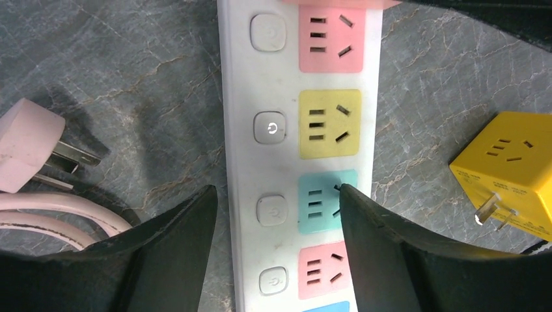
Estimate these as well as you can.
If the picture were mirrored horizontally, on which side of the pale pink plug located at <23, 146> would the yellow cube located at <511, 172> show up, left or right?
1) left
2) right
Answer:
1) left
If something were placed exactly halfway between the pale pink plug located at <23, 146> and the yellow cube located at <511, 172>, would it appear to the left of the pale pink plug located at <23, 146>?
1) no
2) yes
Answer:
1) no
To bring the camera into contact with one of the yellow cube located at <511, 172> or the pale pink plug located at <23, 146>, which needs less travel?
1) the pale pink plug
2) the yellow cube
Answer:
1) the pale pink plug
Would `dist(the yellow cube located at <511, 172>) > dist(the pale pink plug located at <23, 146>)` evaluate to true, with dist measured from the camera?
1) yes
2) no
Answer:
1) yes
